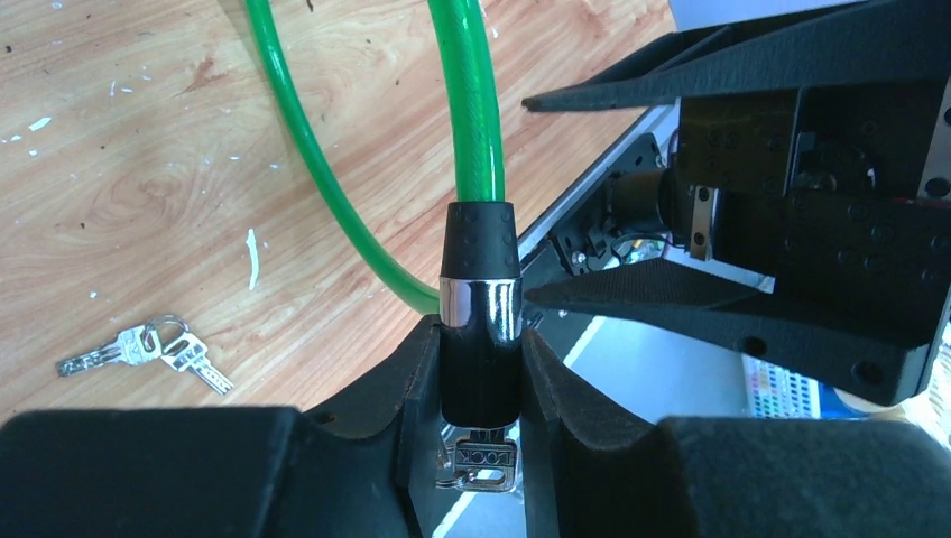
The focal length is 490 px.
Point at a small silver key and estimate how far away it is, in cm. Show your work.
Pixel: (186, 352)
Endpoints: (171, 342), (229, 390)
Size in the image = √((229 - 171)² + (390 - 342)²) = 75 px
Physical size ≈ 3.9 cm
Depth = focal length · physical size / size in the image = 490 · 3.9 / 75 = 25.5 cm
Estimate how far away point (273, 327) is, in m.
0.281
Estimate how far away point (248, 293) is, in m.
0.272
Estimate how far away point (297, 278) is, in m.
0.290
